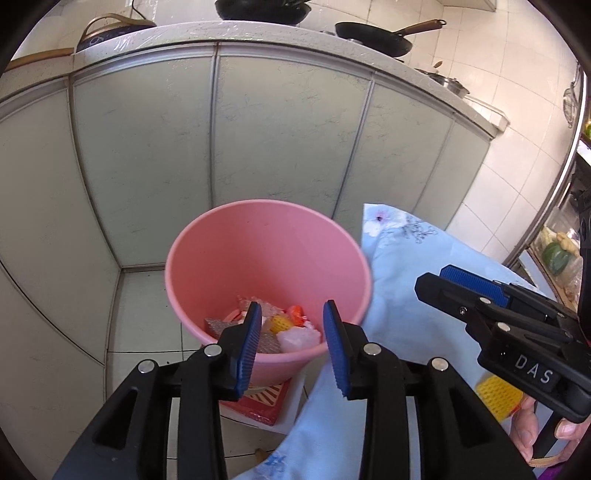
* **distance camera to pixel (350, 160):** 623 mm
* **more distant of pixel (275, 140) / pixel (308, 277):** pixel (275, 140)
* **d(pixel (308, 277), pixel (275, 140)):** 369 mm
